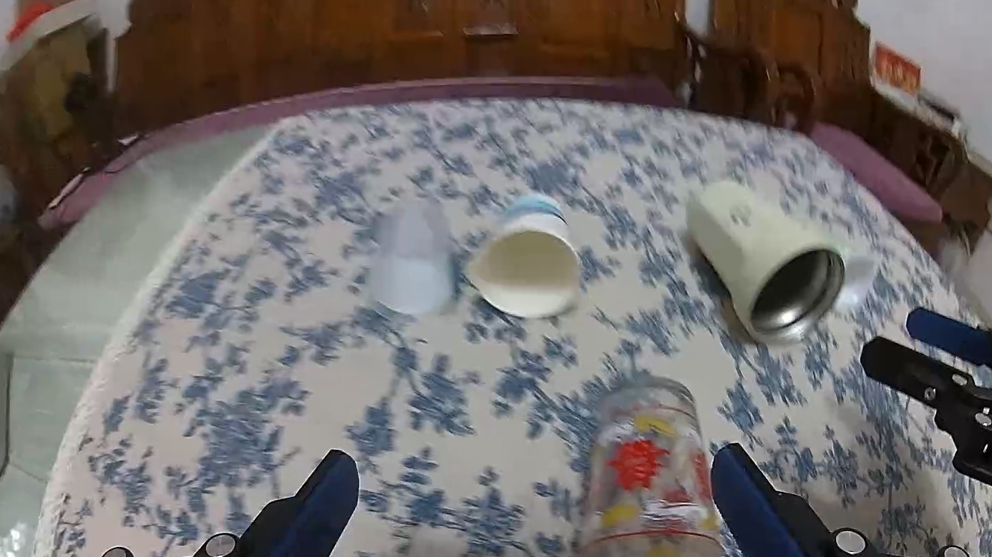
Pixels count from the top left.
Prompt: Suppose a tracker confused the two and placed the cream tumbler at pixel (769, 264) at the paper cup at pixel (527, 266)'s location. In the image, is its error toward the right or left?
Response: left

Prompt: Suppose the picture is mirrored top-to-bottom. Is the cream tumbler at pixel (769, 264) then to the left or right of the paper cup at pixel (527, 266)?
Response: right

